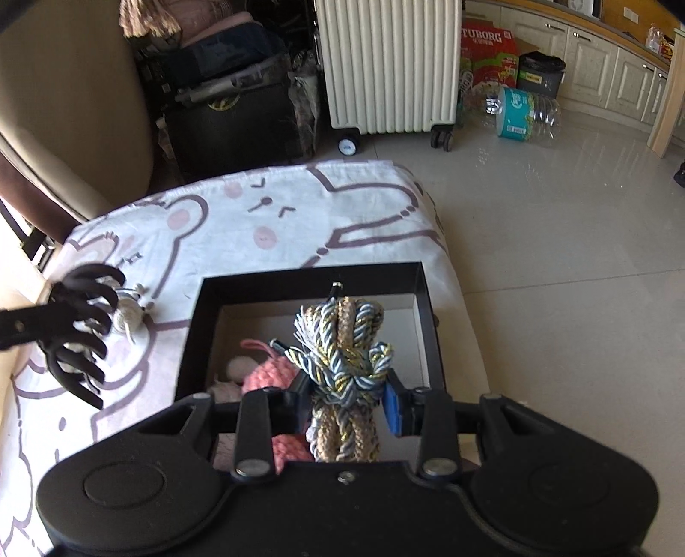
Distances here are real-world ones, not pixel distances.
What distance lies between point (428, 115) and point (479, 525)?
88.7 centimetres

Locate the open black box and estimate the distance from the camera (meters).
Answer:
[308,279], 0.279 meters

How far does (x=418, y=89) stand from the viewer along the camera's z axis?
0.669 metres

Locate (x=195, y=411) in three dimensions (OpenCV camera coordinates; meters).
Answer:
(-0.041, 0.031, 0.075)

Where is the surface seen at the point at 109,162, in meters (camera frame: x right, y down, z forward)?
(-0.578, -0.326, 0.555)

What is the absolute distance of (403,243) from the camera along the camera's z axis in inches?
14.44

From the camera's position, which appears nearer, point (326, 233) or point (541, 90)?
point (326, 233)

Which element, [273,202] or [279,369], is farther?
[273,202]

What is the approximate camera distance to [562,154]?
0.793 metres

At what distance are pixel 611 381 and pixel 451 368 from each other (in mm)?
384

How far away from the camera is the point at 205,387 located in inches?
9.55

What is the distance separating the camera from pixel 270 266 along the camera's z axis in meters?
0.363

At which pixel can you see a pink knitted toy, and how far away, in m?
(268, 372), 0.231 m

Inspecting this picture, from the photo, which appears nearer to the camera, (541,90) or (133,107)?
(133,107)

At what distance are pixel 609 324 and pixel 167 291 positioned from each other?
28.99 inches

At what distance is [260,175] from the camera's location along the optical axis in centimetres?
46.5

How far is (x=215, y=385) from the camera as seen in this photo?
24.2cm

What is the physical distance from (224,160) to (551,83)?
1.144 meters

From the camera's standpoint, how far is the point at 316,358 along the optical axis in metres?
0.125
